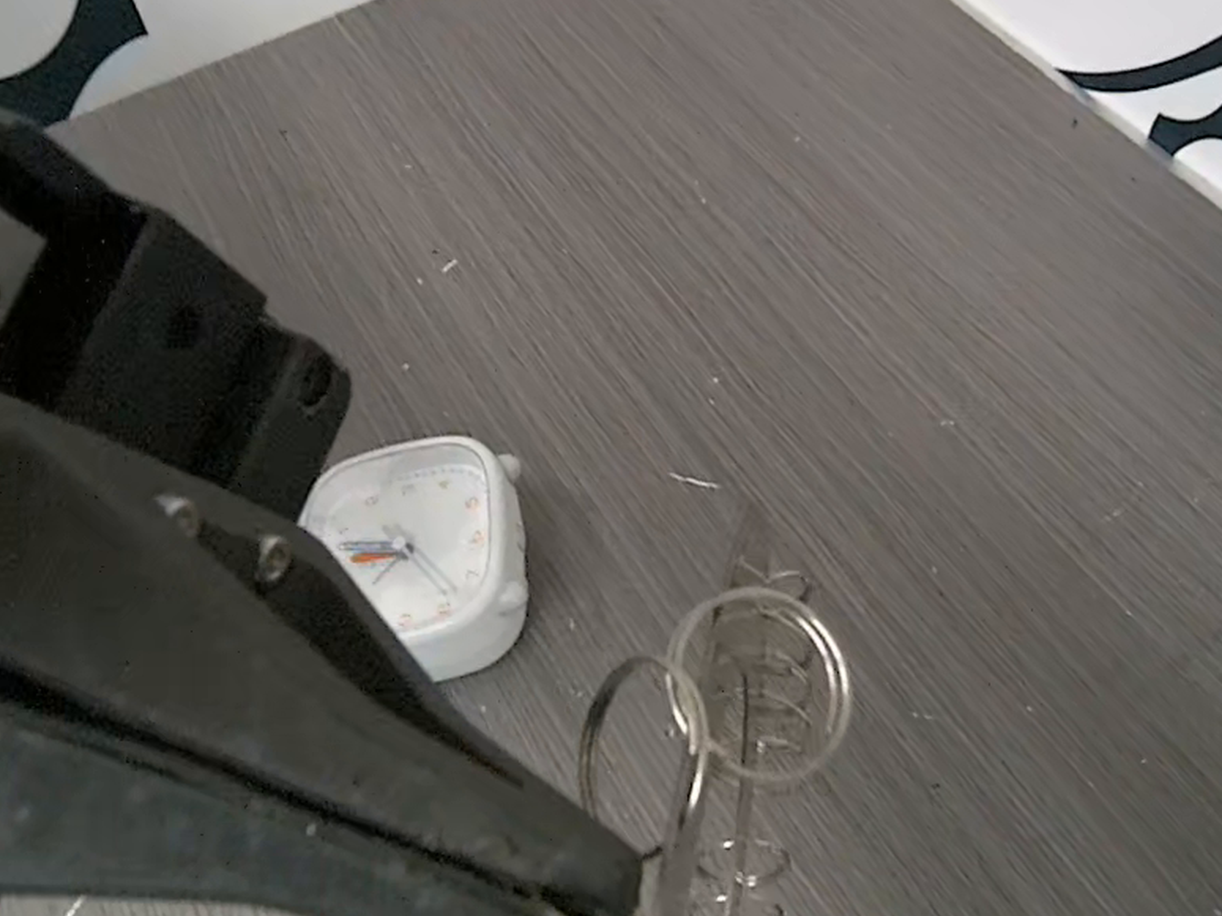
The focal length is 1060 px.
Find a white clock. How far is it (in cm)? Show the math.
Position in the image: (413, 511)
Endpoints: (374, 451), (521, 625)
Apparent span = sqrt((521 - 374)**2 + (625 - 451)**2) = 228 px
True span ~ 10.0 cm
Depth = focal length * true span / apparent span = 1060 * 10.0 / 228 = 46.5 cm
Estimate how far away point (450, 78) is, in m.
0.666
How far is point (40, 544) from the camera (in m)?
0.102
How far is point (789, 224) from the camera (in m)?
0.581
